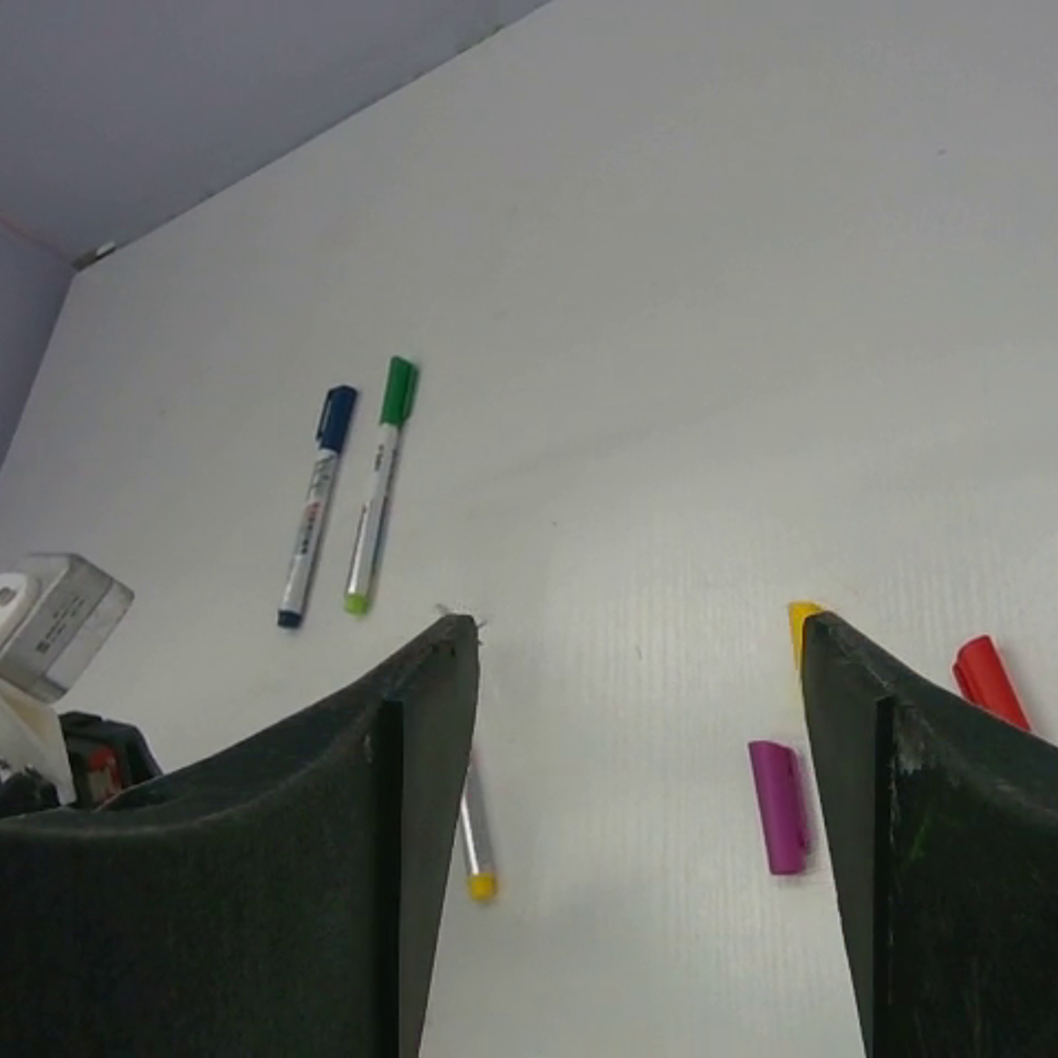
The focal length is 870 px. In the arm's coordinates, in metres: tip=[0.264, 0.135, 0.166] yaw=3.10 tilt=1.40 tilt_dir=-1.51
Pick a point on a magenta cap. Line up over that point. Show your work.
Magenta cap: at (776, 805)
Where the gripper would land: (897, 787)
Gap right in the picture ~ -0.036 m
Gap up in the picture ~ -0.002 m
Picture right, in the arm's axes = (cos(yaw), sin(yaw)) = (cos(3.10), sin(3.10)) = (-0.999, 0.042)
Picture up, in the arm's axes = (-sin(yaw), cos(yaw)) = (-0.042, -0.999)
Move = gap right * picture right + gap up * picture up = -0.036 * (-0.999, 0.042) + (-0.002) * (-0.042, -0.999) = (0.036, 0.000) m
New position = tip + move = (0.264, 0.135) + (0.036, 0.000) = (0.300, 0.135) m
Distance to move = sqrt(0.036**2 + 0.000**2) = 0.036 m
Lined up already (within 0.02 m)? 0.036 >= 0.02, so no
